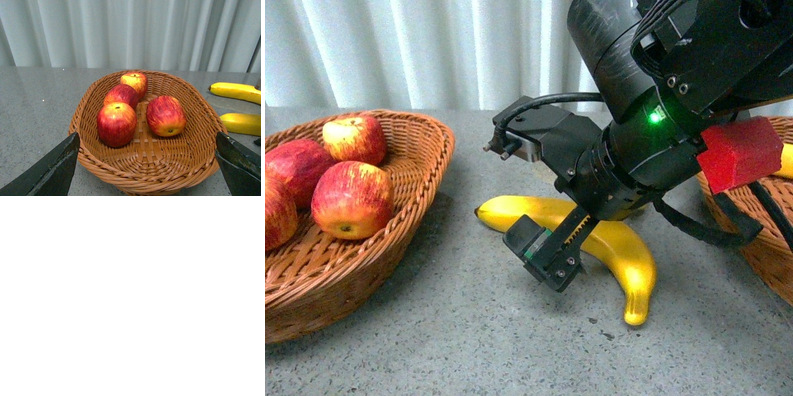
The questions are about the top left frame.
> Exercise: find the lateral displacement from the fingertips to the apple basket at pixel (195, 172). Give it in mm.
That's 62 mm to the right.
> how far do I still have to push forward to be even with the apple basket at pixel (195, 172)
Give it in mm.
About 35 mm, forward only.
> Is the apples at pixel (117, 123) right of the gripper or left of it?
Looks like left.
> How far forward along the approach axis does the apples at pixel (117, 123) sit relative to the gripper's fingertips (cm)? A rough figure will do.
Something like 12 cm.
